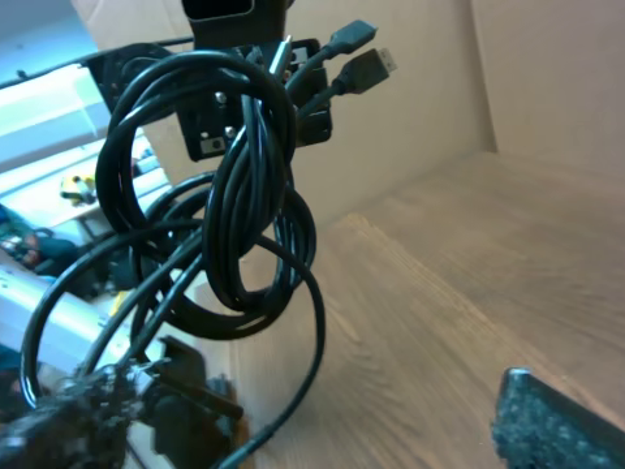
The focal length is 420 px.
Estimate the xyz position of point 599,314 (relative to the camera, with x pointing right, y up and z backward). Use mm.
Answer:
(340, -95, -489)

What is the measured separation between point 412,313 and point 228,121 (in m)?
0.45

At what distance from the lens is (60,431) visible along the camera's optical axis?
67 millimetres

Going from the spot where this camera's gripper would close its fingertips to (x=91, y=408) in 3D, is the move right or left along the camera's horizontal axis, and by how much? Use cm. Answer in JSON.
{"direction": "left", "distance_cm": 4.1}

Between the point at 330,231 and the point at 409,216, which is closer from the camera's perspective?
the point at 409,216

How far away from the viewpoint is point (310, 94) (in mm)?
276

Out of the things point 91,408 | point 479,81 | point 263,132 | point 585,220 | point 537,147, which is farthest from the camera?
point 479,81

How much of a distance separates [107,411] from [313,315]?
2.087 ft

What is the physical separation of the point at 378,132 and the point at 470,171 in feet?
0.78

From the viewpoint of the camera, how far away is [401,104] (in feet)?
3.32

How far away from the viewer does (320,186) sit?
1.03m

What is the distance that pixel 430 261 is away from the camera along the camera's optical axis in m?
0.72

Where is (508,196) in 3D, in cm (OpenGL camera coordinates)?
(38.7, 7.6, -82.3)

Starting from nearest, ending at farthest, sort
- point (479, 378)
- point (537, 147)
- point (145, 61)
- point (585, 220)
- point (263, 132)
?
1. point (263, 132)
2. point (145, 61)
3. point (479, 378)
4. point (585, 220)
5. point (537, 147)

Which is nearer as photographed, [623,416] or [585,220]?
[623,416]

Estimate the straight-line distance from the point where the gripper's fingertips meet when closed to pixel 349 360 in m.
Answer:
0.51

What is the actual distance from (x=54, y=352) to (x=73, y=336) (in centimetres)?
2.4

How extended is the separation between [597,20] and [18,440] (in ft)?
2.77

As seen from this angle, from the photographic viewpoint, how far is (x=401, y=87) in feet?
3.28

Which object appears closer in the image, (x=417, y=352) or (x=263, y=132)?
(x=263, y=132)

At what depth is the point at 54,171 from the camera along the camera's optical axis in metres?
3.40

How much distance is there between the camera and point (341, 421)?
49.4 cm

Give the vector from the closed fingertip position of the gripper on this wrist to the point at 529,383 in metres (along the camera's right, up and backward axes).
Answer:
(0.041, 0.005, 0.013)

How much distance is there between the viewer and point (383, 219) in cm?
93.7

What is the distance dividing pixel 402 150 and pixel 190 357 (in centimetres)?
77.2

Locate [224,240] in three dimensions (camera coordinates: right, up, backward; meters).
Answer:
(-0.031, -0.002, -0.150)

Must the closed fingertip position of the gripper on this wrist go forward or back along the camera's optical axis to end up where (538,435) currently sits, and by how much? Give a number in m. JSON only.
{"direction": "back", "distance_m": 0.019}
